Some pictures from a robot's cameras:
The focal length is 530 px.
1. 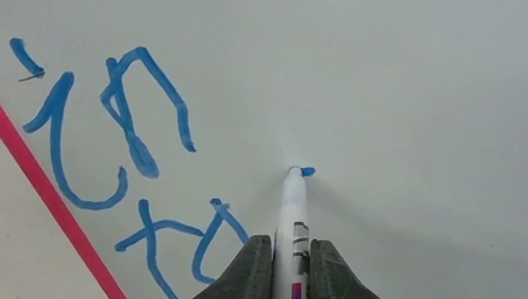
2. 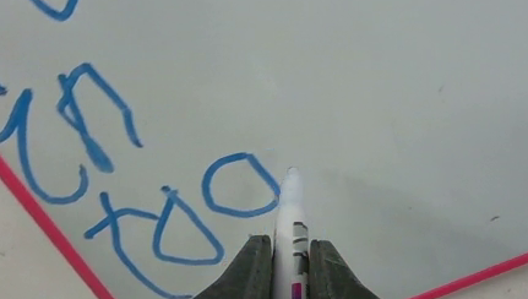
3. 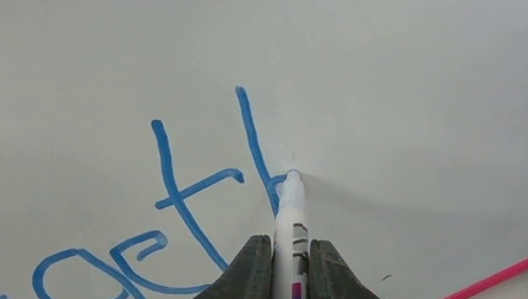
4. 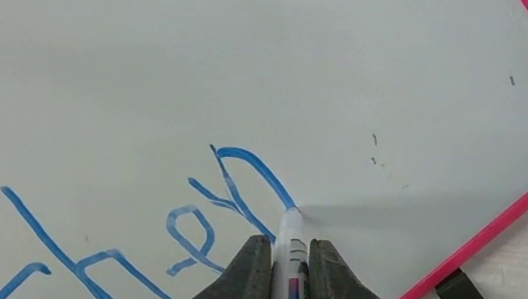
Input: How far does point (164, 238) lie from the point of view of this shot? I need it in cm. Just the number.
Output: 18.7
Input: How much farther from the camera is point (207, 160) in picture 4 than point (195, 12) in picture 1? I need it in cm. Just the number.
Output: 2.4
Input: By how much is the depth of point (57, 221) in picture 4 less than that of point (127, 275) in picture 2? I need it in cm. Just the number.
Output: 5.2
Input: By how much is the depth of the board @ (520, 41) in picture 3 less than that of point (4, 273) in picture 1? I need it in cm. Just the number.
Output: 14.7
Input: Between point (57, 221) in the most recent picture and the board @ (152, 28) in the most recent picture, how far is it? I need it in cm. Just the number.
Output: 7.3
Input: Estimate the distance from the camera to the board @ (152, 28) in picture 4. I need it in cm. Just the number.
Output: 16.2
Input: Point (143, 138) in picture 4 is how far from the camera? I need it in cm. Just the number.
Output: 17.4
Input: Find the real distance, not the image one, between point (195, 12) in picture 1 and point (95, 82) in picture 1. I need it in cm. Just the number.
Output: 3.7
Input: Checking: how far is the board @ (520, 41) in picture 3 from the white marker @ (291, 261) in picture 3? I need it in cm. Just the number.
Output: 10.9
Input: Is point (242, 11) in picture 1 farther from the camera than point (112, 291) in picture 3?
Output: no
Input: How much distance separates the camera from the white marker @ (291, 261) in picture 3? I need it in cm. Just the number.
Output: 12.7
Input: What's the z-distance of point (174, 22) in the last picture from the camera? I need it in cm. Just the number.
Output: 16.2
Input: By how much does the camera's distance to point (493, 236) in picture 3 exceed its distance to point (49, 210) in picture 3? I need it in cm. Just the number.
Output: 3.3
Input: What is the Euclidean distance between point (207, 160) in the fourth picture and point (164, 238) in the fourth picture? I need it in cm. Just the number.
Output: 3.4
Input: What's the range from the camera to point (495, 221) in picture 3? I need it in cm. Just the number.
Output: 20.8
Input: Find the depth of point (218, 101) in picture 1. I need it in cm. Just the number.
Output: 16.6
